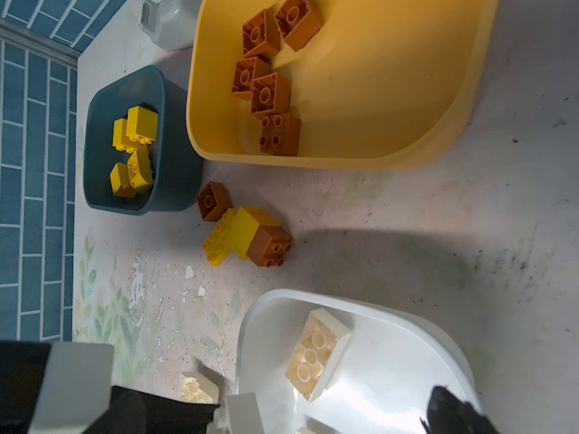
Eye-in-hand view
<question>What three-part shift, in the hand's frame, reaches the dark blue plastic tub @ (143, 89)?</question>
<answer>0.184 m to the left; 0.081 m up; 0.384 m forward</answer>
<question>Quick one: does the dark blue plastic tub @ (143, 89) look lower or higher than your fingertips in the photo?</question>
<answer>higher</answer>
